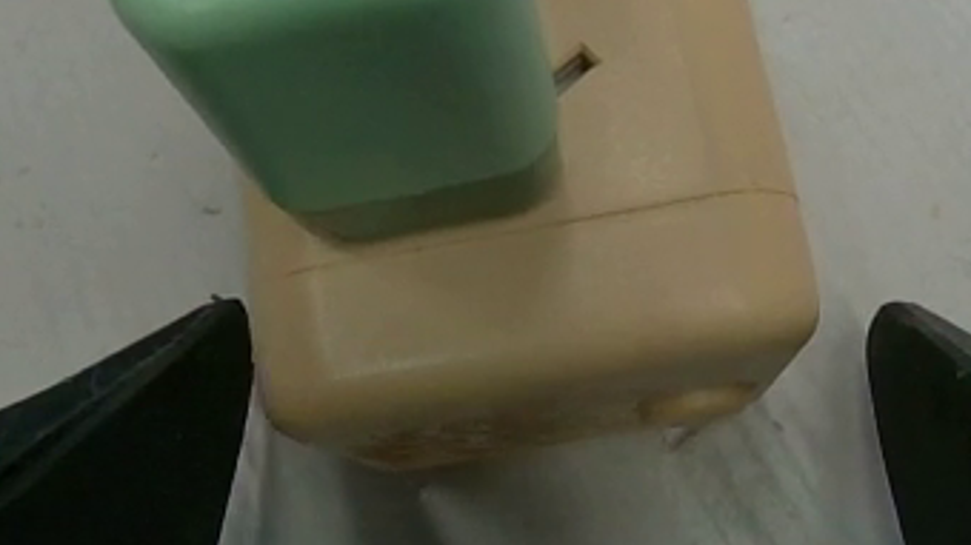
If a spotlight crossed the photo starting at the left edge, would it light the socket at <649, 295> after or before lighting the centre?
A. after
B. before
A
Which side edge of the frame is the socket at <649, 295> closest to: left or right?
A. left
B. right
B
